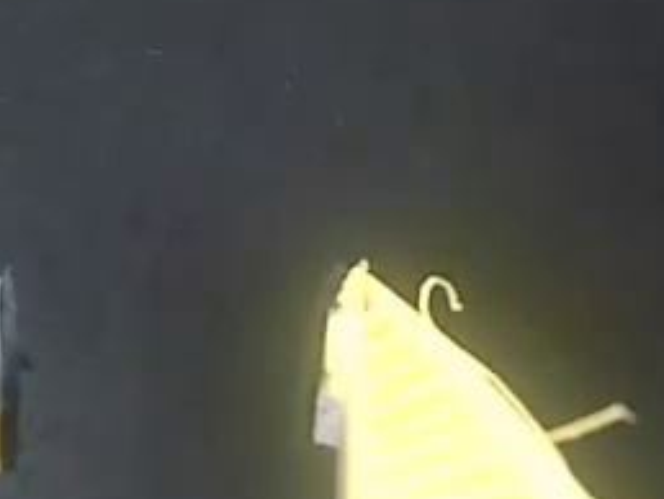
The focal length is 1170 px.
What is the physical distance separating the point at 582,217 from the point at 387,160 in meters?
0.033

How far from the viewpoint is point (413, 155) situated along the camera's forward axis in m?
0.202

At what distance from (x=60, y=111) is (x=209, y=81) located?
0.026 m

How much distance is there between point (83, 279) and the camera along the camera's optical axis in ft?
0.611

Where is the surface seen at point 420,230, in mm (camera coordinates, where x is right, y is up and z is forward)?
(14, 3, 199)

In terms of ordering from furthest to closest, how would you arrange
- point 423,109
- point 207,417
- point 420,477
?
point 423,109, point 207,417, point 420,477

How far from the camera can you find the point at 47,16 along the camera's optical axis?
0.649 feet

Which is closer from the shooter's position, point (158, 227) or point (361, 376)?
point (361, 376)

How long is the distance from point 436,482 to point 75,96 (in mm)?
115

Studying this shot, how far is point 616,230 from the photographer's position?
0.205 m

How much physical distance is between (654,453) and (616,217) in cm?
3.8

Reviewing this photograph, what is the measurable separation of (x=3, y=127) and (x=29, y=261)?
2.4cm

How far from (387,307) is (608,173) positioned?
9.2 centimetres

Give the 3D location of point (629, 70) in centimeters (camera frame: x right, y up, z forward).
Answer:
(5.1, 3.1, 21.3)

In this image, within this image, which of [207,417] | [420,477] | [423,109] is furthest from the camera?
[423,109]

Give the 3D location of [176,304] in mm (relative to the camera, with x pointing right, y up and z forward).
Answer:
(-25, -9, 188)

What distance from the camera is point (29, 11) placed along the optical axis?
0.648ft

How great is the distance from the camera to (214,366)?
186 millimetres

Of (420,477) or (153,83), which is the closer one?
(420,477)

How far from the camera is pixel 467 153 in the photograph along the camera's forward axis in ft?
0.669

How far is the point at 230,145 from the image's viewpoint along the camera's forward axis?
0.647ft

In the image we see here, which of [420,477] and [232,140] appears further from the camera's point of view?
[232,140]

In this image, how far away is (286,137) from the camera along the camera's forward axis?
19.9cm
